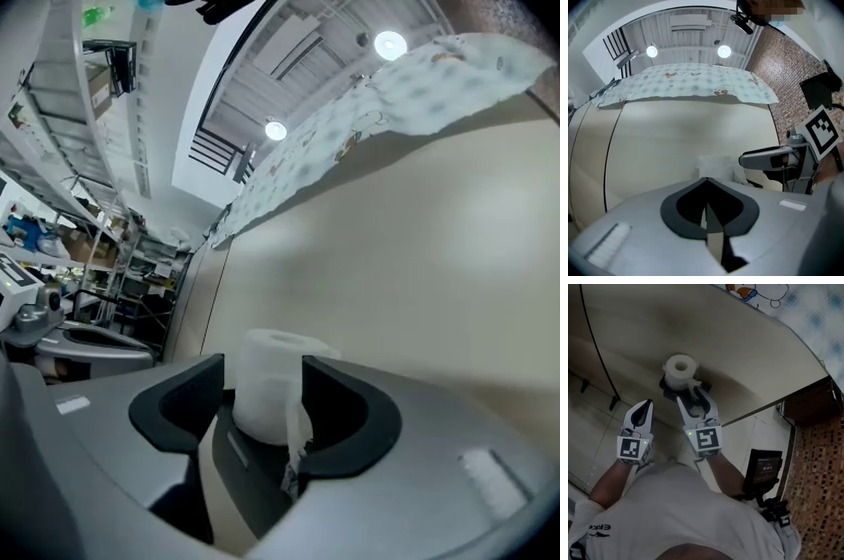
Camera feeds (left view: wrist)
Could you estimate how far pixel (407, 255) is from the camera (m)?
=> 0.158 m
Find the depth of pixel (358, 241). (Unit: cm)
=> 21.4 cm
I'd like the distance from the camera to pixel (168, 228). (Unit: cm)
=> 272.1 cm
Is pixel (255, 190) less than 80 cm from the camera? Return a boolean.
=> true
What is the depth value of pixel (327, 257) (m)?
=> 0.250 m
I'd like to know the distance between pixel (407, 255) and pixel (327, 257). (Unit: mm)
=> 114 mm
